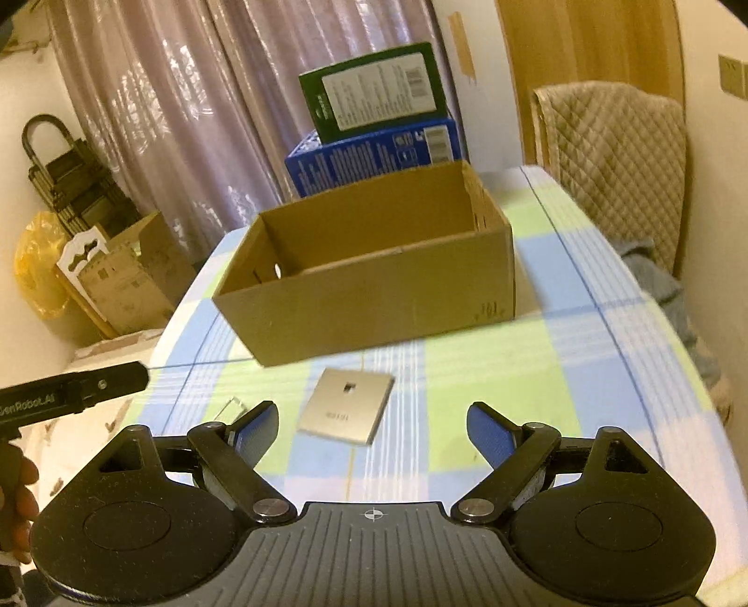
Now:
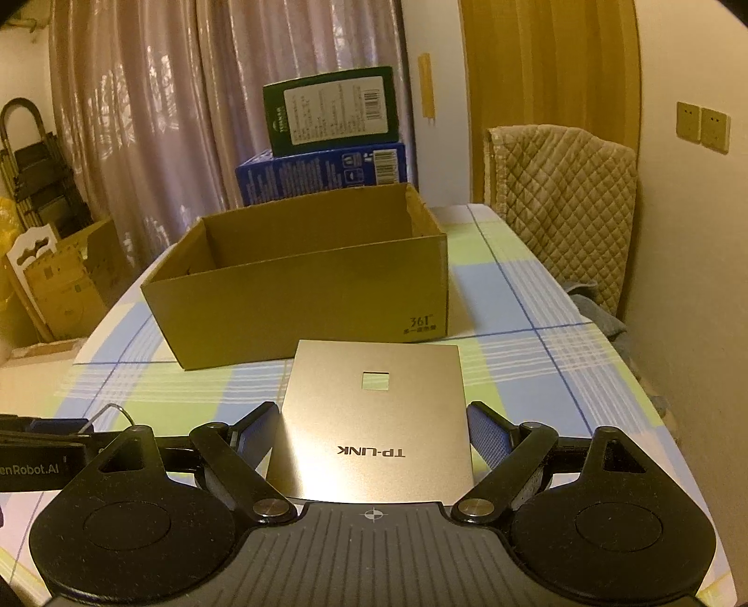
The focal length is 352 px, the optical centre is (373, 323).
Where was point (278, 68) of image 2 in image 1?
[304, 41]
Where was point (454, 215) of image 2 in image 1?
[509, 181]
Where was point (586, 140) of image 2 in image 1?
[632, 96]
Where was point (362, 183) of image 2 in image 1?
[416, 162]
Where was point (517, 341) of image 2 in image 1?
[580, 320]
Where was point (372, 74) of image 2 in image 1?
[411, 52]
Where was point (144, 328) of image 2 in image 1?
[215, 326]
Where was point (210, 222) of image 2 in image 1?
[267, 217]
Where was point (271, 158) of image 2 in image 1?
[320, 144]
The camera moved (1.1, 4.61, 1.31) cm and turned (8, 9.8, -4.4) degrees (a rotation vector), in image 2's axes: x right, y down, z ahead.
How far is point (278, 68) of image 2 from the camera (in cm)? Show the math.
Same point in image 1: (304, 41)
Lens distortion: too large to triangulate
Depth by eye: about 118.0 cm
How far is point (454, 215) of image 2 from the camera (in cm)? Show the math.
Same point in image 1: (509, 181)
Lens distortion: too large to triangulate
Depth by eye: about 71.4 cm
